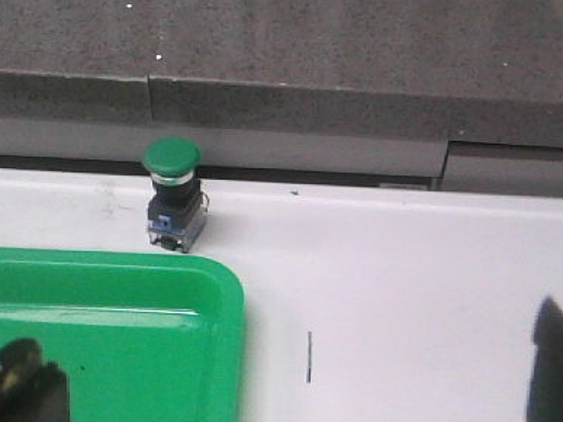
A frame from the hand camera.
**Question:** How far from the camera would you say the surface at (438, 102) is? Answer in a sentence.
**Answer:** From the look of it, the surface at (438, 102) is 508 mm from the camera.

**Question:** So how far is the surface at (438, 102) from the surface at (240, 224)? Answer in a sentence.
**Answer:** The straight-line distance between the surface at (438, 102) and the surface at (240, 224) is 170 mm.

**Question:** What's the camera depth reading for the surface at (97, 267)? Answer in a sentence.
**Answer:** The distance between the lens and the surface at (97, 267) is 454 mm.

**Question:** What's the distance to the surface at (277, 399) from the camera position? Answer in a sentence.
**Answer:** The camera is separated from the surface at (277, 399) by 423 mm.

